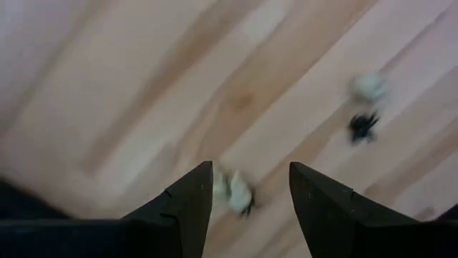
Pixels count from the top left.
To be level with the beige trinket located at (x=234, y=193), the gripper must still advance 7.6 centimetres.
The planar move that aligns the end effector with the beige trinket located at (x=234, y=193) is 0.8 centimetres to the left and 6.6 centimetres down.
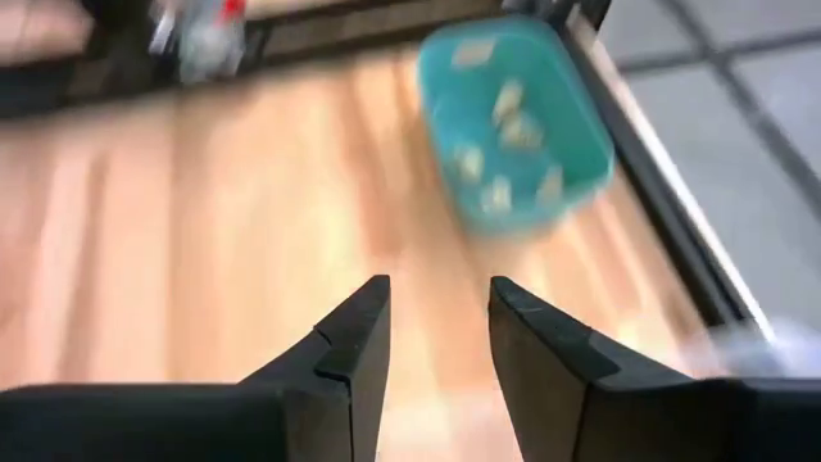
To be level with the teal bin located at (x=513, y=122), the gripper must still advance 24.8 centimetres.
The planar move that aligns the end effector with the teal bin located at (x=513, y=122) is 7.6 centimetres to the right and 1.8 centimetres up.
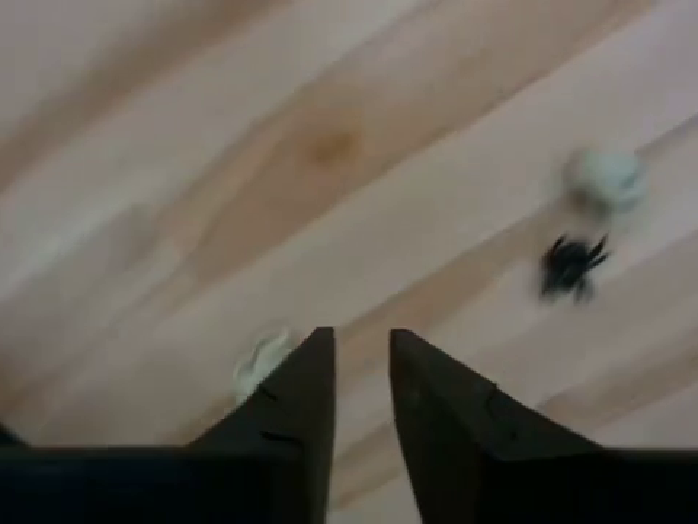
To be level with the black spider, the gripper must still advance 8.2 centimetres.
